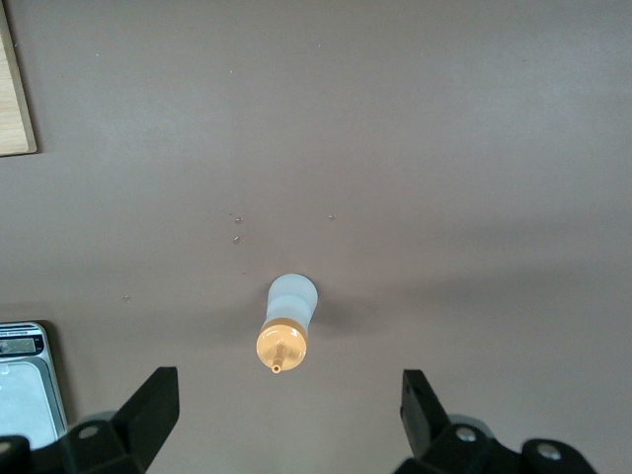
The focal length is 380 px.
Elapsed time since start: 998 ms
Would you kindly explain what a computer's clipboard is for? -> It temporarily holds copied or cut content so that you can paste it elsewhere.
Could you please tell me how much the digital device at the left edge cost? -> I'm sorry, but the photo doesn't show what it cost.
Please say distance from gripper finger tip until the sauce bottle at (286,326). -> about 238 mm
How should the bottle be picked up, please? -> Gently, without squeezing it too hard.
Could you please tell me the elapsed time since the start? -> 998 ms
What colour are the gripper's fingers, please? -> They are black.
